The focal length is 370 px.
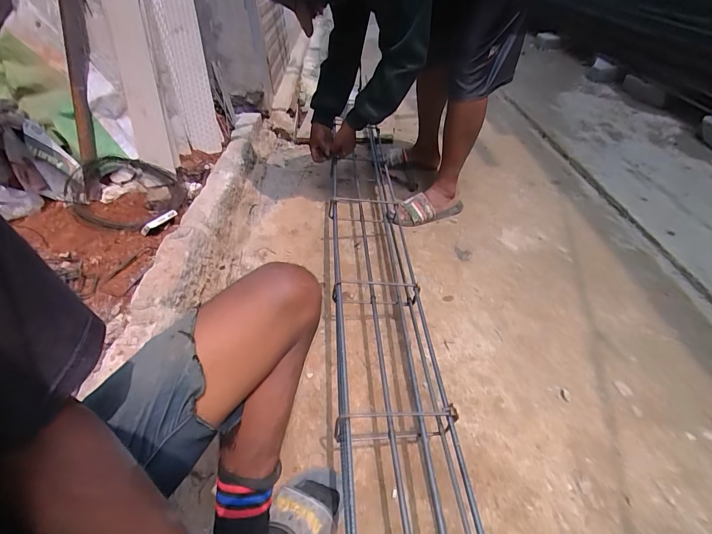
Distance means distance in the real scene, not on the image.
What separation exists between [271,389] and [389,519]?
13.37 inches

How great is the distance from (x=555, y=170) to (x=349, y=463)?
1.388 meters

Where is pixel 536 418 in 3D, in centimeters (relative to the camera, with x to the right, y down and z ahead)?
(35.5, 29.8, 73.0)

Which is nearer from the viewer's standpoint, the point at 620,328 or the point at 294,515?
the point at 294,515

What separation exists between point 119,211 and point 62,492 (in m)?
0.980

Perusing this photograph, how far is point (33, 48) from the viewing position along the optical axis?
1260 millimetres

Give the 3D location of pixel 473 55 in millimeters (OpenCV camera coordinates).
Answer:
(313, -565, 987)

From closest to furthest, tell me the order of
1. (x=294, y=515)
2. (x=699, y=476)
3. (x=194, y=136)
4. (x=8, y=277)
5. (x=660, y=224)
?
(x=8, y=277)
(x=294, y=515)
(x=699, y=476)
(x=660, y=224)
(x=194, y=136)

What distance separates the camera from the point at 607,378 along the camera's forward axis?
2.587 ft

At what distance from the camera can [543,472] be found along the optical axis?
25.85 inches

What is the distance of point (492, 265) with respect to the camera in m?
1.050

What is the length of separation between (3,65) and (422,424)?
5.801ft

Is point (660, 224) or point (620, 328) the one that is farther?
point (660, 224)

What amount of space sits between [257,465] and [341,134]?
96.6 cm

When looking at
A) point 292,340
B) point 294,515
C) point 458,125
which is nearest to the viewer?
point 292,340

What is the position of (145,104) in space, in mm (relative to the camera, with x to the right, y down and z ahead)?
(-732, -565, 1285)

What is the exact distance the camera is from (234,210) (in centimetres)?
113.6

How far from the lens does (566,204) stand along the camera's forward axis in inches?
50.34

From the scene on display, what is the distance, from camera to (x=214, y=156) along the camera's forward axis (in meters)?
1.423

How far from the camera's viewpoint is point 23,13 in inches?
50.55

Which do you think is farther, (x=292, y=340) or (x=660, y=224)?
(x=660, y=224)

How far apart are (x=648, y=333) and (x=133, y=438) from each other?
103.3cm

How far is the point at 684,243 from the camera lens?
1.118m
